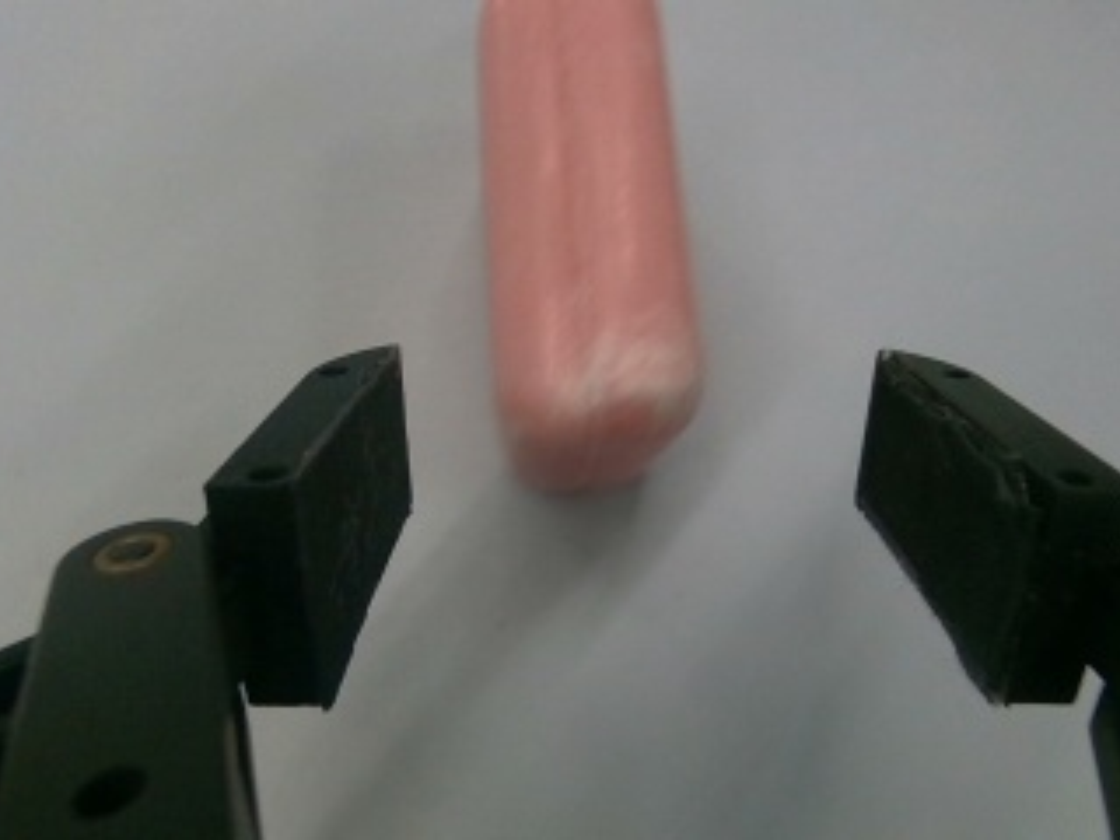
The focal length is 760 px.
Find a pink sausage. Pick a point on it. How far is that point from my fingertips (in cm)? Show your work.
Where the fingertips would meet: pixel (621, 387), depth ≈ 10.8 cm
Pink sausage: pixel (589, 267), depth ≈ 10.6 cm
Ahead = object depth - fingertip depth = 10.6 - 10.8 = -0.2 cm
Right of the fingertips ≈ -0.5 cm
Down from the fingertips ≈ -1.7 cm
Straight-line distance = sqrt(ahead^2 + right^2 + down^2) = sqrt((-0.2)^2 + (-0.5)^2 + (-1.7)^2) = 1.8 cm
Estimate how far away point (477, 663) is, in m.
0.14
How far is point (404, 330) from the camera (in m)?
0.16
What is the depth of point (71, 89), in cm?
16.4
